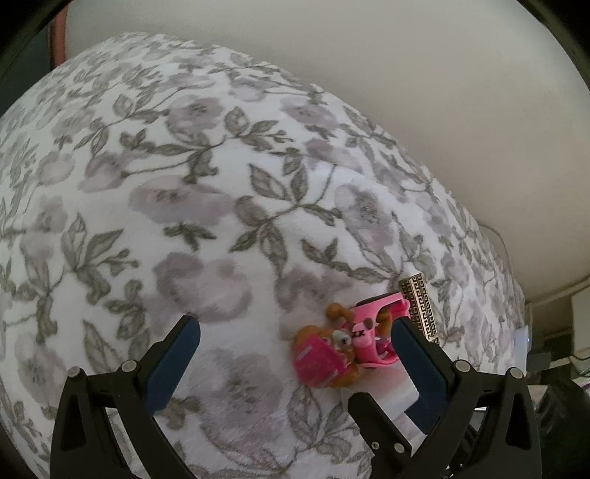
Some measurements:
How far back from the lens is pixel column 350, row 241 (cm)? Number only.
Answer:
19.1
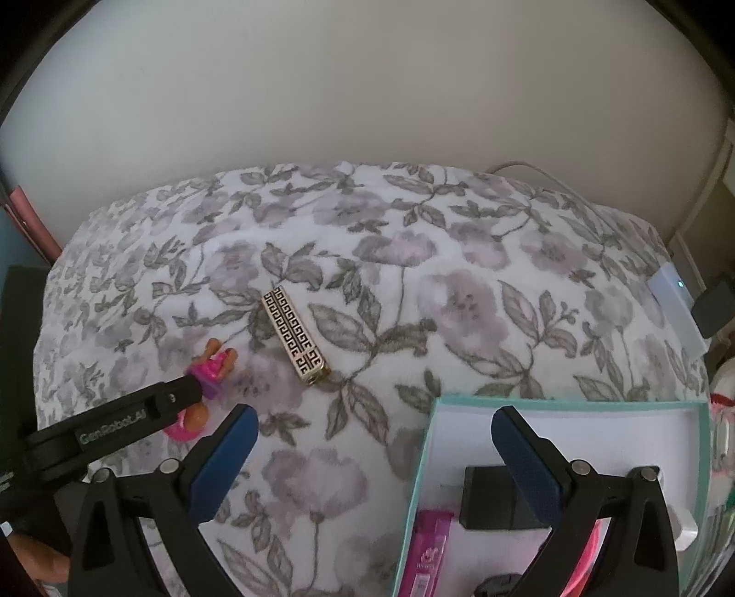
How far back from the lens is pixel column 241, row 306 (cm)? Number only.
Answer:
22.4
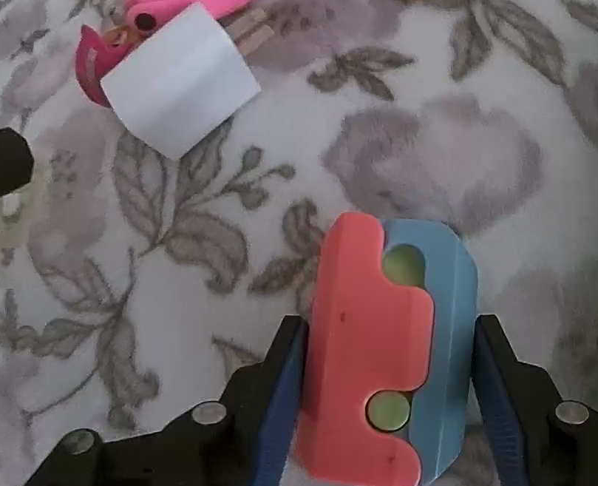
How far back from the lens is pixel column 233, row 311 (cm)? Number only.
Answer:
14.7
